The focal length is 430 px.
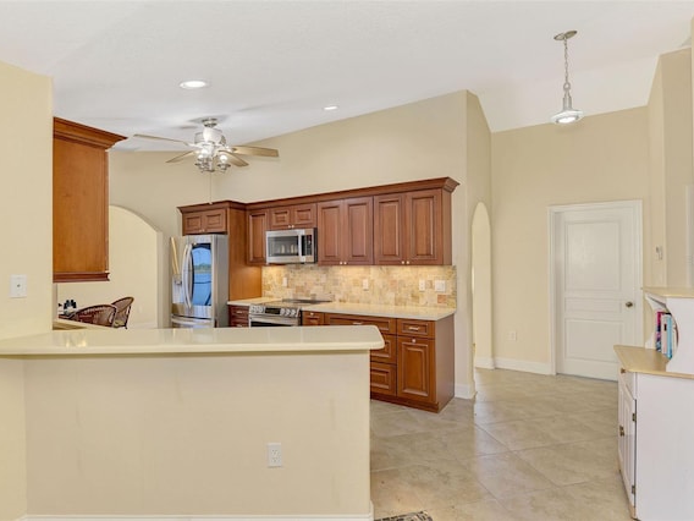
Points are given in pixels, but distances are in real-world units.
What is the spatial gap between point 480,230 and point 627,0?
307cm

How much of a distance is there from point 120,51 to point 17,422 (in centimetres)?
260

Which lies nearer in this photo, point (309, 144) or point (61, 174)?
point (61, 174)

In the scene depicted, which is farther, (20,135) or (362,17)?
(362,17)

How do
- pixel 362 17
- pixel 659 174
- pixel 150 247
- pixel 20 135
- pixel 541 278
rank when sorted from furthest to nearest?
pixel 150 247 > pixel 541 278 > pixel 659 174 > pixel 362 17 > pixel 20 135

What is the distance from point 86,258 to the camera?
2.74 metres

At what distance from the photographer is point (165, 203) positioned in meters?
6.46

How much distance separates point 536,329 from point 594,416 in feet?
4.98

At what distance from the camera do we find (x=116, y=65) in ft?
11.3

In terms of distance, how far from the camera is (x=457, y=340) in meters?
4.51

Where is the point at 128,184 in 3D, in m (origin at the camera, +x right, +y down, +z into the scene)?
(-3.24, -1.13, 6.39)

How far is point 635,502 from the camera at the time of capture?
2.38m

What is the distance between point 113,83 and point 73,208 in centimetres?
175

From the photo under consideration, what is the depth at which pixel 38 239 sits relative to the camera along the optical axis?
94.1 inches

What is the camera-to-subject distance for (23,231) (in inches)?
91.5

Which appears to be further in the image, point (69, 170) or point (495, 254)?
point (495, 254)

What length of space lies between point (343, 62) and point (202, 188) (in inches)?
146

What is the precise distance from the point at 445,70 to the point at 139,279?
18.2ft

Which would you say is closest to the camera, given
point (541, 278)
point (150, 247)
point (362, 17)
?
point (362, 17)

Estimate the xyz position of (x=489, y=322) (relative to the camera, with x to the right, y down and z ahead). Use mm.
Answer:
(1853, 805, 5681)

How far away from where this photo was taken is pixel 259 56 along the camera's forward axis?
346 centimetres

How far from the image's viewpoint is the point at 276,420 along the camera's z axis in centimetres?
227

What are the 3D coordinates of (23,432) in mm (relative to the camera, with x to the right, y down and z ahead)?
(-1752, 931, 2320)
